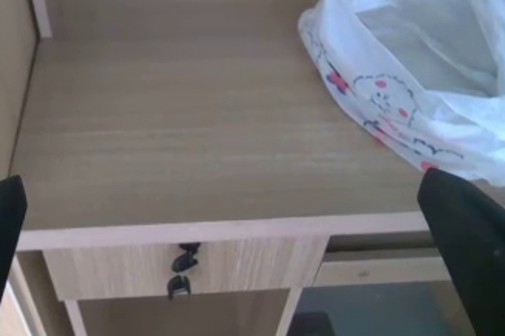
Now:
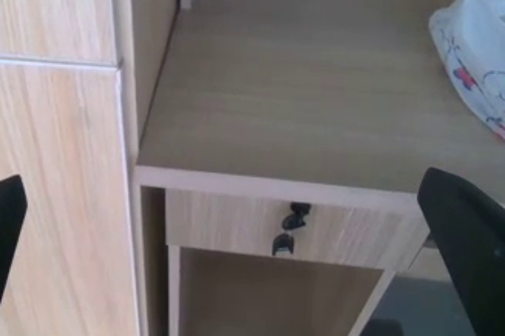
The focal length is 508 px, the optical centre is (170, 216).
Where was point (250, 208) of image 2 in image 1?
[138, 255]
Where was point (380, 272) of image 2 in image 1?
[287, 290]
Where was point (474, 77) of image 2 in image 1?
[347, 81]
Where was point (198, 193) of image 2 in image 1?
[77, 249]
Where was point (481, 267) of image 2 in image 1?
on the gripper
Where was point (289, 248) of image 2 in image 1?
[185, 288]
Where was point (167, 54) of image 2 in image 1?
[28, 93]
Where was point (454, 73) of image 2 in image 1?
[328, 77]
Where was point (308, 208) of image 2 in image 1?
[196, 247]
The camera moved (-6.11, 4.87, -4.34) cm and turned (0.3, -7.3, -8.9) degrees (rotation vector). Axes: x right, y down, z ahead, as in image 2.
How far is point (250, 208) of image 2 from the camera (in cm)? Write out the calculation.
Match in image 1: (138, 255)
Lens distortion: small
Without the rotation = (138, 255) rotated by (-0.3, 7.3, 8.9) degrees = (197, 257)
Parallax in x = 197 - 250 = -53 px
Pixels from centre = 197 - 170 = 27 px
Depth = (focal length * move right - pixels from centre * move ahead) / parallax = (508 * (-6.11) - 27 * (-4.34)) / (-53) = (-3103.88 - (-117.18)) / (-53) = -2986.7 / (-53) = 56.4 cm
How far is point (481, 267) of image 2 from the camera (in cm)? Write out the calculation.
Match in image 1: it moves with the camera, so can't triangulate
Depth by eye ~ 10.4 cm
